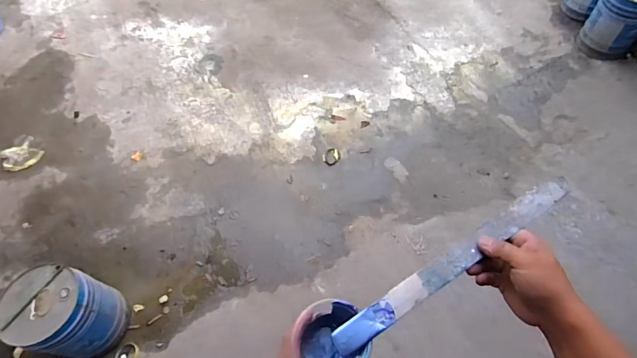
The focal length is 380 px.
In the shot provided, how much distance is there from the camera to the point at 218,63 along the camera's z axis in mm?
2332

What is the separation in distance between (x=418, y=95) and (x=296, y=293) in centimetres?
130.0

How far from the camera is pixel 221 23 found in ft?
8.334

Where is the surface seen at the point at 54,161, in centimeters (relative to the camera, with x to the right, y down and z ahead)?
(-138.2, -8.9, 200.7)

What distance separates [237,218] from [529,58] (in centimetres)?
197.7

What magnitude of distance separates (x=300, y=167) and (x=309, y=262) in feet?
1.596

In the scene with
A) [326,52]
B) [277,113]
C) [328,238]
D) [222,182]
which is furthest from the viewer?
[326,52]

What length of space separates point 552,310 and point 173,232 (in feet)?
5.346

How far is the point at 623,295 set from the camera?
4.811 feet

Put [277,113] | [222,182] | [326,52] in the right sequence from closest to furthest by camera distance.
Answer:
[222,182]
[277,113]
[326,52]

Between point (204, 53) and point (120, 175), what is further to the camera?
point (204, 53)

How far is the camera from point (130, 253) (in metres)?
1.695

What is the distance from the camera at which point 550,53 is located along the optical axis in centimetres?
228.5

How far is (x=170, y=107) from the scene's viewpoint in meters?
2.156

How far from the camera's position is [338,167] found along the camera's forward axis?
74.26 inches

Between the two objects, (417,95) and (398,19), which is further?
(398,19)

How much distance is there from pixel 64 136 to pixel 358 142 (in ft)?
5.281

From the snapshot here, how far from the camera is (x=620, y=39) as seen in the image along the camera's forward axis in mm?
2107

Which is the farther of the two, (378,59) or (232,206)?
(378,59)

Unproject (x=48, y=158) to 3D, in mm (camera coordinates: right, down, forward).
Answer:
(-1427, -110, 2029)

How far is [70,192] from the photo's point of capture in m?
1.879

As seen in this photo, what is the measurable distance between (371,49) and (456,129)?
741 mm

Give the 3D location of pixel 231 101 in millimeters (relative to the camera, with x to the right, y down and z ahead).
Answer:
(-493, -439, 2162)
